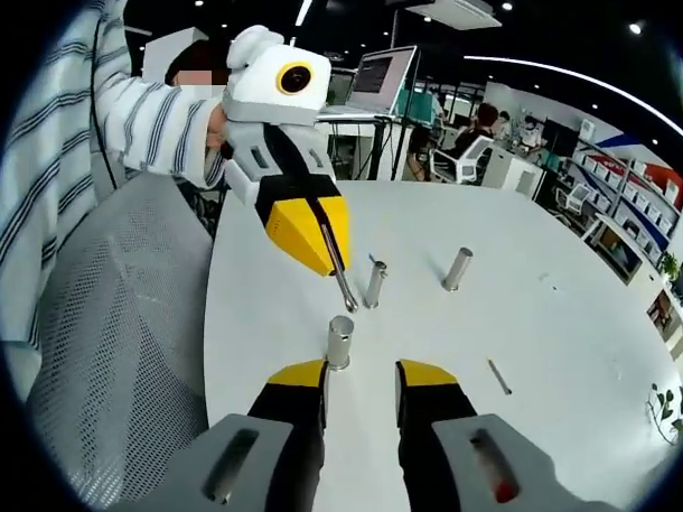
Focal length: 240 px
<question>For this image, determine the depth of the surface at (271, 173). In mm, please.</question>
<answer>133 mm</answer>
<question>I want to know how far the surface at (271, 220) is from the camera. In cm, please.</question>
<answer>12.8 cm</answer>
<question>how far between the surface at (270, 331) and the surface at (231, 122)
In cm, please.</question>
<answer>20.3 cm</answer>
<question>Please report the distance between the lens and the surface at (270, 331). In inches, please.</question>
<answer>9.4 in</answer>
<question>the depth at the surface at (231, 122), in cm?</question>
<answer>13.8 cm</answer>
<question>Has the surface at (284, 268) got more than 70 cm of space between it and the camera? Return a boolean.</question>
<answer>False</answer>
